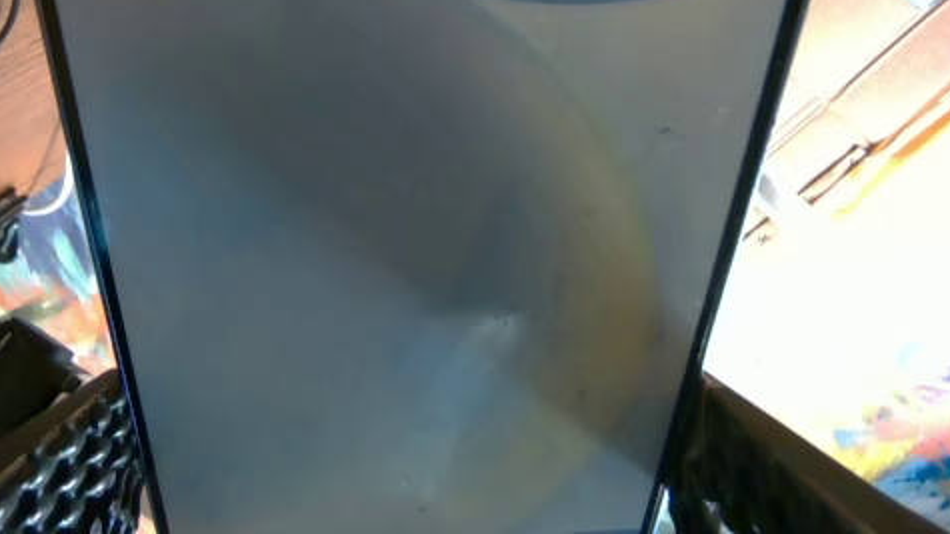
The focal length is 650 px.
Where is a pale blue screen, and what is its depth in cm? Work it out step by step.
Location: (403, 175)
Endpoints: (78, 173), (756, 173)
Size in pixels = 756 - 78 = 678 px
Real size ≈ 7.6 cm
Depth = focal length × real size / size in pixels = 650 × 7.6 / 678 = 7.3 cm
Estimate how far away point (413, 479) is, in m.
0.09
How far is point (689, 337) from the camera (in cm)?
8.0
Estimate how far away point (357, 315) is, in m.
0.08
